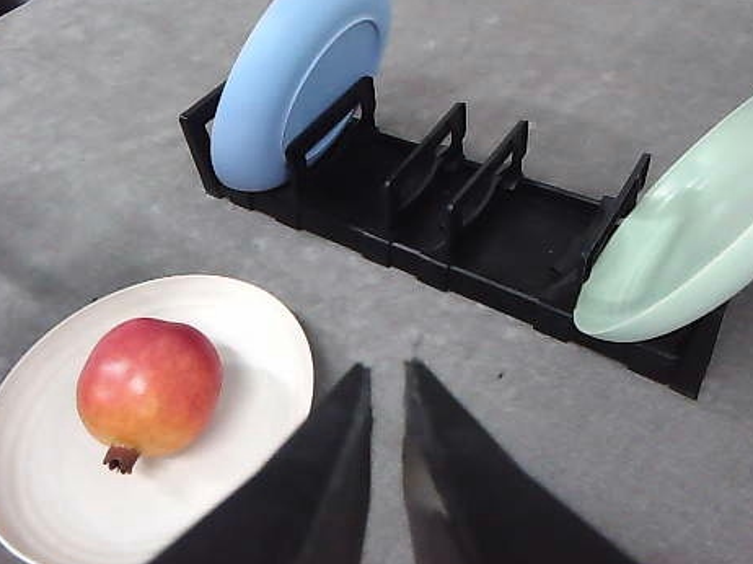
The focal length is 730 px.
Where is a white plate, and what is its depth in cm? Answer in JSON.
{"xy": [80, 519], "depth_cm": 41.3}
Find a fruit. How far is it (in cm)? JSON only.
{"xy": [152, 375], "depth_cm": 39.6}
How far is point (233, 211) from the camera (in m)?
0.596
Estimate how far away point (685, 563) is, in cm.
36.9
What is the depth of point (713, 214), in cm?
46.6
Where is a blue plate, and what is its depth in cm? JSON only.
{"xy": [318, 38], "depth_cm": 47.3}
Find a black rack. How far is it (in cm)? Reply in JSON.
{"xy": [478, 230], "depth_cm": 53.9}
